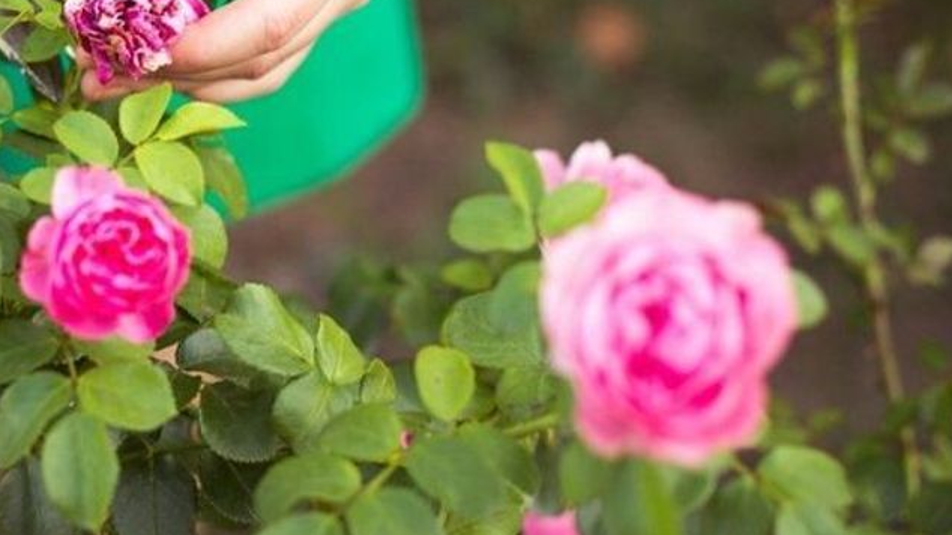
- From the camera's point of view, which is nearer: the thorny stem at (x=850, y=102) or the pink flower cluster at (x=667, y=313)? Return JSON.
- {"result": "pink flower cluster"}
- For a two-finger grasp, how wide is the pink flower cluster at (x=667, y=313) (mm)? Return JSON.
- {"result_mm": 77}
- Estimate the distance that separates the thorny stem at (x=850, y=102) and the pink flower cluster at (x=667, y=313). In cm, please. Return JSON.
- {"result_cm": 43}
